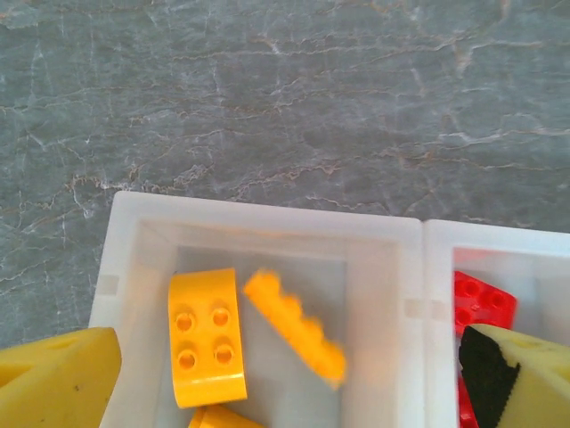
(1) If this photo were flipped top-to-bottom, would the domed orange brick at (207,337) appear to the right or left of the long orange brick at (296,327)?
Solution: Left.
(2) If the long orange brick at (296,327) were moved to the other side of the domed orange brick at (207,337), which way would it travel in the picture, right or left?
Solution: Left.
